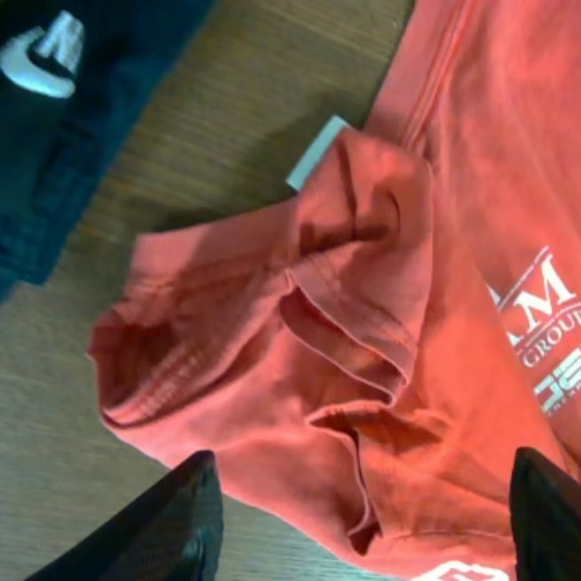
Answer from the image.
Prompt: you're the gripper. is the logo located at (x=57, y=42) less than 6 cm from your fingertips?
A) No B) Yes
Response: A)

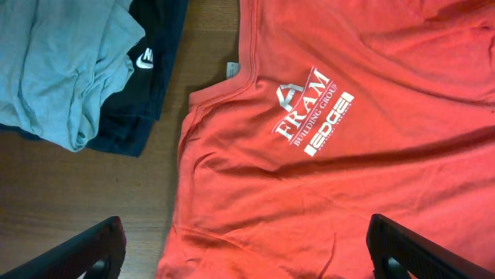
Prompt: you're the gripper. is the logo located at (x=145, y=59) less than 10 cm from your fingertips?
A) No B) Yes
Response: A)

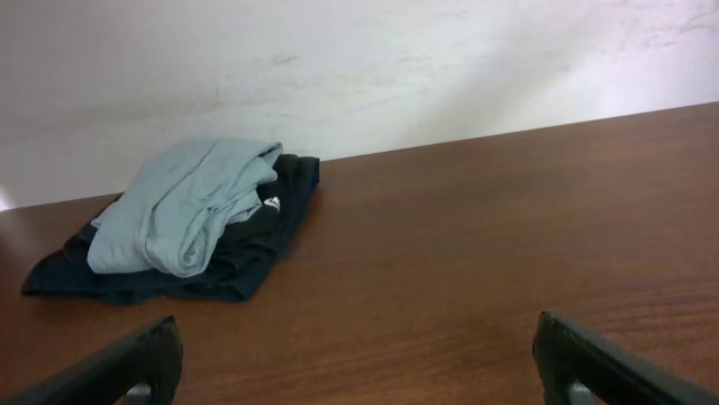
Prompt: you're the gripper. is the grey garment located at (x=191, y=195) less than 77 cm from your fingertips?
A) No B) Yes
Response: B)

